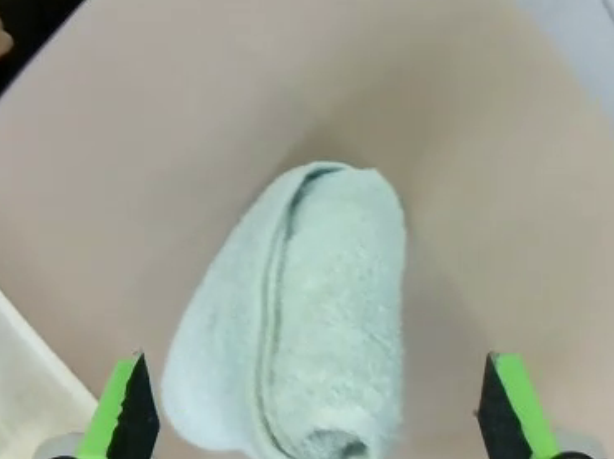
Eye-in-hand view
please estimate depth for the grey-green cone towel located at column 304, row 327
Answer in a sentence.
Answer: The distance from the camera to the grey-green cone towel located at column 304, row 327 is 142 millimetres.
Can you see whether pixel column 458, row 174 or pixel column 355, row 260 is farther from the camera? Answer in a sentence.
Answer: Between pixel column 458, row 174 and pixel column 355, row 260, the more distant from the lens is pixel column 458, row 174.
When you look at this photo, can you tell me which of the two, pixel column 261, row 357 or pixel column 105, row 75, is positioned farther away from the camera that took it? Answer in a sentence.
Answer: Of pixel column 261, row 357 and pixel column 105, row 75, the camera is farther from pixel column 105, row 75.
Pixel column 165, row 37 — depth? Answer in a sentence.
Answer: The depth at pixel column 165, row 37 is 300 millimetres.
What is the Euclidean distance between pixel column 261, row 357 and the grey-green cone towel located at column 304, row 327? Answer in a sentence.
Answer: A straight line from pixel column 261, row 357 to the grey-green cone towel located at column 304, row 327 would be 14 millimetres long.
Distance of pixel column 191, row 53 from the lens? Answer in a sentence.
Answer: The distance from the camera to pixel column 191, row 53 is 301 millimetres.
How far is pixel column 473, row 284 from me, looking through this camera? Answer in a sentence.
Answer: The range from the camera to pixel column 473, row 284 is 318 millimetres.
